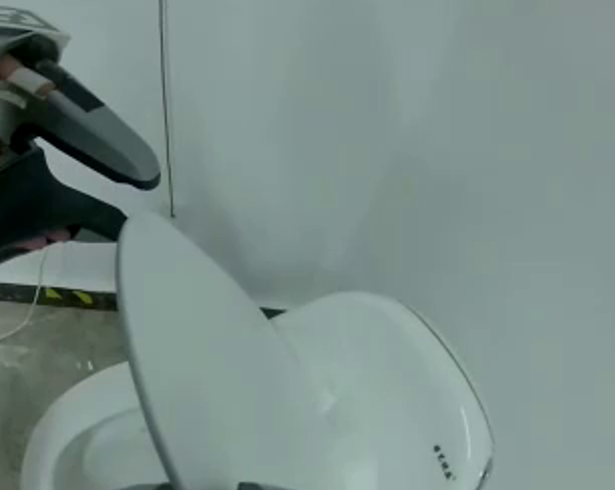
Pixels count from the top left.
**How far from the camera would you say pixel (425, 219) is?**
approximately 86.3 cm

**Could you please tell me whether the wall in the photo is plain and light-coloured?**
Yes, it is.

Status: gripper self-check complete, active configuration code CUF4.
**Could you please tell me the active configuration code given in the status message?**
CUF4

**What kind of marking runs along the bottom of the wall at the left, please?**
Black and yellow stripes

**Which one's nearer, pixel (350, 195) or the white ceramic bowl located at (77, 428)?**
the white ceramic bowl located at (77, 428)

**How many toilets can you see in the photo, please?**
Just one

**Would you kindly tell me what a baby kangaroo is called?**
A joey

